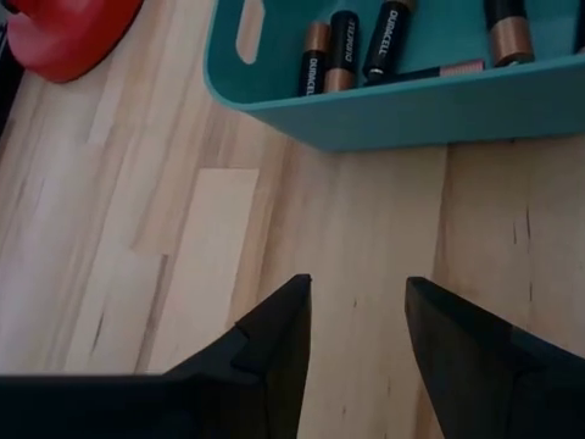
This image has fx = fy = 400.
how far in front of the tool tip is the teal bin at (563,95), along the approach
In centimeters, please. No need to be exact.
Close to 2cm.
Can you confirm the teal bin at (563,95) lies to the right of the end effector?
yep
